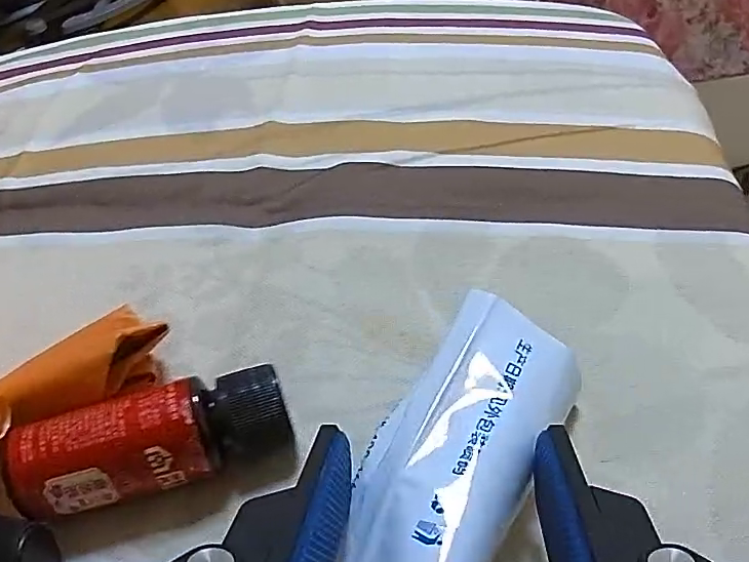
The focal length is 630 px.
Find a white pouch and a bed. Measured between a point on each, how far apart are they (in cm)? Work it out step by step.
White pouch: pixel (443, 508), depth ≈ 10.8 cm
Bed: pixel (260, 181), depth ≈ 21.4 cm
Offset in the image plane ≈ 10.0 cm
Depth offset = 21.4 − 10.8 = 10.6 cm
Straight-line distance = √(offset in the image plane² + depth offset²) = √(10.0² + 10.6²) = 14.6 cm
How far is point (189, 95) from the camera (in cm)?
26.0
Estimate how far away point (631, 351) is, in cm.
16.6
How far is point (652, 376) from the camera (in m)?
0.16
